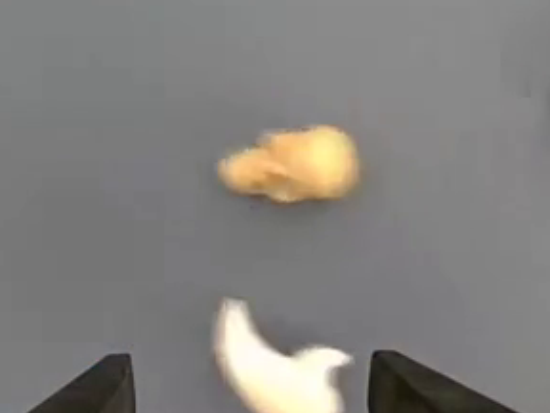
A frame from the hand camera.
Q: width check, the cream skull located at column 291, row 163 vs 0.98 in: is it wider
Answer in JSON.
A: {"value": false}
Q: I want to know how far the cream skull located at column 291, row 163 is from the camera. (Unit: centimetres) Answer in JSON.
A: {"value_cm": 11.8}
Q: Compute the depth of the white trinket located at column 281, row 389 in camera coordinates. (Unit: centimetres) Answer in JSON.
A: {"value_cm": 13.1}
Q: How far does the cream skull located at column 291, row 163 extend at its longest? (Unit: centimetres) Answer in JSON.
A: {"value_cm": 2.7}
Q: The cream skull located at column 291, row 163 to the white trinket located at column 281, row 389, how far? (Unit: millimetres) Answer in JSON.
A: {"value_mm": 47}
